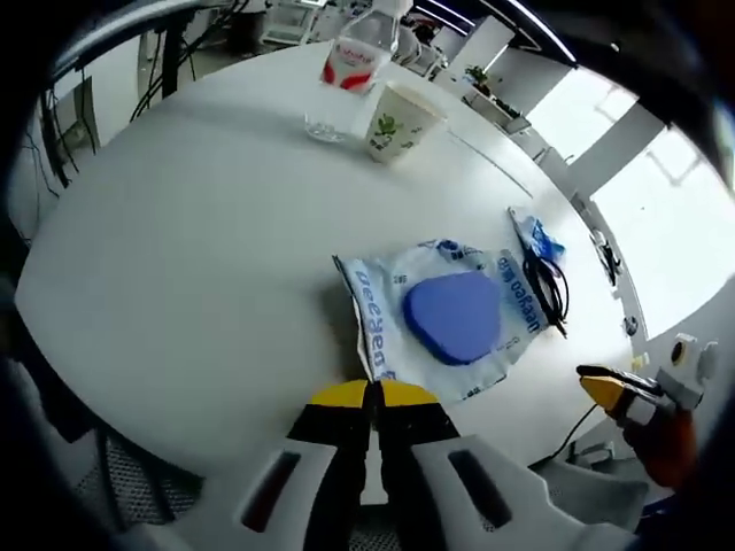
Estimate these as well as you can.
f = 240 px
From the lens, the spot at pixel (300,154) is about 8 inches away.
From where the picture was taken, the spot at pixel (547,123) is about 104 inches away.
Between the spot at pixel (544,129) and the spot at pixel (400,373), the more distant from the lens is the spot at pixel (544,129).
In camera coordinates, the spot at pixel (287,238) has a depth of 6 inches.
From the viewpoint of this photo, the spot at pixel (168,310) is 4 inches away.
